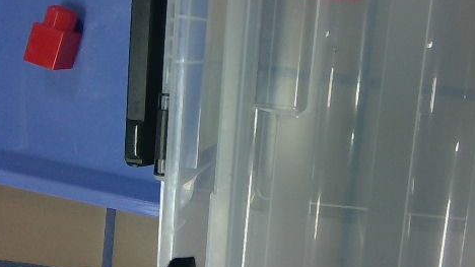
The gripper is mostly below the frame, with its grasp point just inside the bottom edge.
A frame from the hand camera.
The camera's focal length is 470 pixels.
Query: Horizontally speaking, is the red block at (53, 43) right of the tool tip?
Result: no
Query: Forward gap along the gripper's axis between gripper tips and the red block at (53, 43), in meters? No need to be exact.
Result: Roughly 0.28 m.
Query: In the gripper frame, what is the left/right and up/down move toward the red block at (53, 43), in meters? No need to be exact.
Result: 0.24 m left, then 0.07 m up.
